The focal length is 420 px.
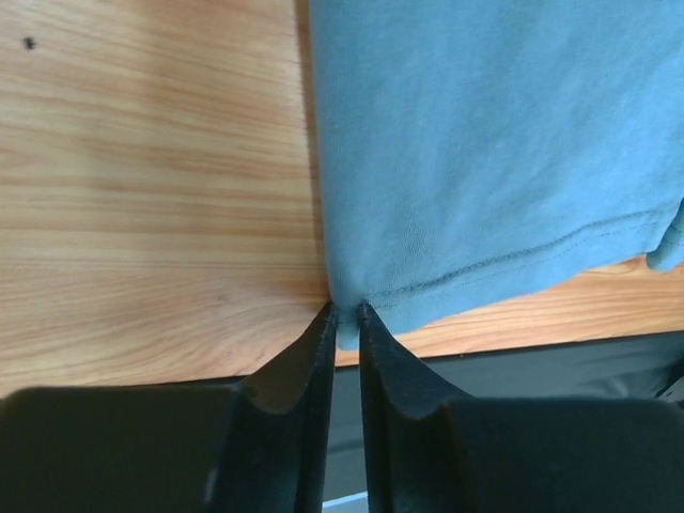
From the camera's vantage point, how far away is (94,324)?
0.12 meters

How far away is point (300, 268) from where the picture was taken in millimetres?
132

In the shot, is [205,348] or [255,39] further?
[205,348]

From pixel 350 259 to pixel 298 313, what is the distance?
1.08 inches

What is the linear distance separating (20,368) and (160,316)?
0.133 feet

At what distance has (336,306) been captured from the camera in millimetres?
145

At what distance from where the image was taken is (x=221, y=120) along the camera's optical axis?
0.10 metres

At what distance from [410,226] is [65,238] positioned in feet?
0.31

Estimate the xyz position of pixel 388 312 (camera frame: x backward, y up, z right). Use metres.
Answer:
(-0.155, -0.020, 0.015)

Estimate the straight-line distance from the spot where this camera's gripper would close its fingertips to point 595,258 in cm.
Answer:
11.5

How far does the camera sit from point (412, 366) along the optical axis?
0.298 feet

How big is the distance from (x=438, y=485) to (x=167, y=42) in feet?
0.29

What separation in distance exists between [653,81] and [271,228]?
0.13 meters

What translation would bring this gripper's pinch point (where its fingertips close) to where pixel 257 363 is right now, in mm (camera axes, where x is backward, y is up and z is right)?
(-4, -18, -33)

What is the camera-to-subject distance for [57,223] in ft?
0.32

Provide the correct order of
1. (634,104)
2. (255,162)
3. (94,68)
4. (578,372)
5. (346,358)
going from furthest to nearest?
(578,372) > (346,358) > (634,104) > (255,162) > (94,68)

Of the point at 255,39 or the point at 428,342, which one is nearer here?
the point at 255,39

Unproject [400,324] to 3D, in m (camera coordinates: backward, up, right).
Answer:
(-0.162, -0.025, 0.020)

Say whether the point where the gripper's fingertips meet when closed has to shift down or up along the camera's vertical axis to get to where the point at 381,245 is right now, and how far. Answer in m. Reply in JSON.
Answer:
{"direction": "up", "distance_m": 0.025}

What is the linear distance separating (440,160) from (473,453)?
104 mm

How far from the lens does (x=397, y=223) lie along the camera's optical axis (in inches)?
5.18

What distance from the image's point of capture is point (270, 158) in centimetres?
10.5

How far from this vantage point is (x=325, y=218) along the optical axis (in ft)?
0.40

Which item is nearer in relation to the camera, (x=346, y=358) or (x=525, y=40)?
(x=525, y=40)

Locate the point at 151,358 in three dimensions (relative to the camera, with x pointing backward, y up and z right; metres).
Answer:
(-0.133, -0.032, -0.064)

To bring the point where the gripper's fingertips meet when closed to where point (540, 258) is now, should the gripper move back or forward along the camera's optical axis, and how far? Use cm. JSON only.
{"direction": "forward", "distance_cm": 2.1}

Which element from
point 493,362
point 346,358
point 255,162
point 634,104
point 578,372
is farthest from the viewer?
point 578,372
